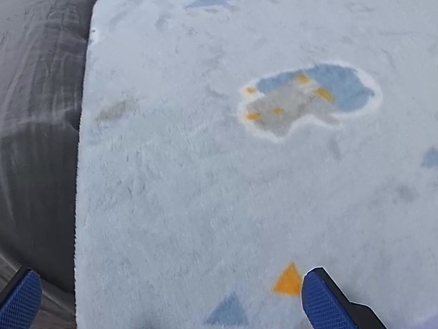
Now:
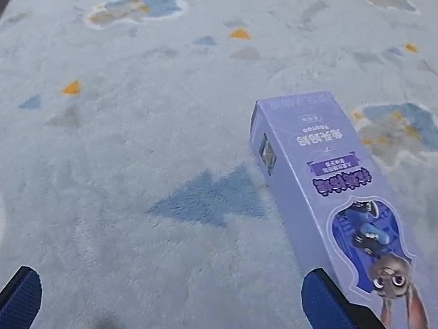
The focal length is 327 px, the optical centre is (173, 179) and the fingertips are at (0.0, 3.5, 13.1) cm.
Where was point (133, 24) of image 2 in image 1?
[326, 129]
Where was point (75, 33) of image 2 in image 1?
[239, 151]
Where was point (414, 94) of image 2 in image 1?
out of view
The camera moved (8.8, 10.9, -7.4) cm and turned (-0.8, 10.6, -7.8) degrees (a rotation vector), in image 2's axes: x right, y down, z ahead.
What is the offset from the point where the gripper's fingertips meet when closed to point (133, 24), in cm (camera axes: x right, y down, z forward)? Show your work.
Match in image 1: (326, 129)
Lens distortion: too large to triangulate
Depth ≈ 25.0 cm
Right of the camera ≈ -3.3 cm
Down from the camera ≈ -12.9 cm
Offset = (right, down, depth) - fingertips = (-3.3, -12.9, 25.0) - (0.0, 3.5, 13.1) = (-3.3, -16.4, 11.9) cm
Between the fingers? no
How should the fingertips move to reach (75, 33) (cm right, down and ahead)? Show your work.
Match in image 1: (239, 151)
Lens distortion: too large to triangulate
Depth ≈ 24.9 cm
Right of the camera ≈ -8.2 cm
Down from the camera ≈ -12.3 cm
Offset = (right, down, depth) - fingertips = (-8.2, -12.3, 24.9) - (0.0, 3.5, 13.1) = (-8.2, -15.8, 11.8) cm
Between the fingers? no
